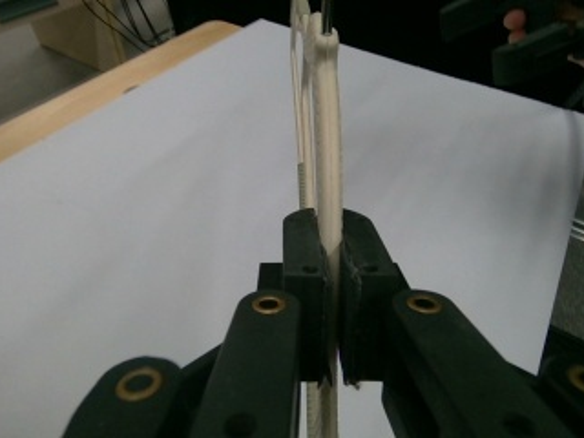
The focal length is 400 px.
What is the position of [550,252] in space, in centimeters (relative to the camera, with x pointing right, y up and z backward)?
(21.9, -2.9, -33.8)

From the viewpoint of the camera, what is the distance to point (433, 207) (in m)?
0.37

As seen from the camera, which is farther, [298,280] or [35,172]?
[35,172]

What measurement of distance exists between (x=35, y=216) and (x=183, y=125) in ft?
0.58

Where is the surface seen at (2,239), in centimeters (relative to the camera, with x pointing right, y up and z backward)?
(-24.4, -1.8, -32.6)

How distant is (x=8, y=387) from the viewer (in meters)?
0.25

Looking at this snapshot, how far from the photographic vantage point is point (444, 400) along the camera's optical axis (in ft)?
0.17

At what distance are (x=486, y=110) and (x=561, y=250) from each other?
21.3cm

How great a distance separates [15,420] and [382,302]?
26.5 centimetres

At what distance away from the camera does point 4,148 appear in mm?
436

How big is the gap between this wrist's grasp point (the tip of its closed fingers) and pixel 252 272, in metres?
0.21

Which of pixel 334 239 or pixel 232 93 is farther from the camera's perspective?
pixel 232 93

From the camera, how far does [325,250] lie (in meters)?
0.09

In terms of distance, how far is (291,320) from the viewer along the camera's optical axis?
68mm

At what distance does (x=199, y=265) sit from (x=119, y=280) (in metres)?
0.06

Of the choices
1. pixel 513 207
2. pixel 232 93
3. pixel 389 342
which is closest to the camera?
pixel 389 342

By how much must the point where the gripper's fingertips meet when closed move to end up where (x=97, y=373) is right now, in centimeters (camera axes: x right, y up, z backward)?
(-13.5, -9.4, -14.3)

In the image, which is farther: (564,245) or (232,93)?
(232,93)

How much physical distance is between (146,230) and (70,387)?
0.13 meters

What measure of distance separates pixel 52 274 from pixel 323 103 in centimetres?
30.0

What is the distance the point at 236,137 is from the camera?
431 mm

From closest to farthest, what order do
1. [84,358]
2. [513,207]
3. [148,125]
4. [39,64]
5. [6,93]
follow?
[84,358] → [513,207] → [148,125] → [6,93] → [39,64]

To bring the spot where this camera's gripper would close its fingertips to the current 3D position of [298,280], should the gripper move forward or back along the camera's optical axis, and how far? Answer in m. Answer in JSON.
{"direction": "back", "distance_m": 0.033}

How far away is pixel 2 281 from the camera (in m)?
0.30

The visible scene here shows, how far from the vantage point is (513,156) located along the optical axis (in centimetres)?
42.4

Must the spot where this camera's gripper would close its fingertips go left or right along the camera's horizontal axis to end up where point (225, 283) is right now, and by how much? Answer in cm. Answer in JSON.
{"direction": "left", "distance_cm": 5.9}

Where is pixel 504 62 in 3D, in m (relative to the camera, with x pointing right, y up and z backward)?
(0.127, 0.093, -0.238)
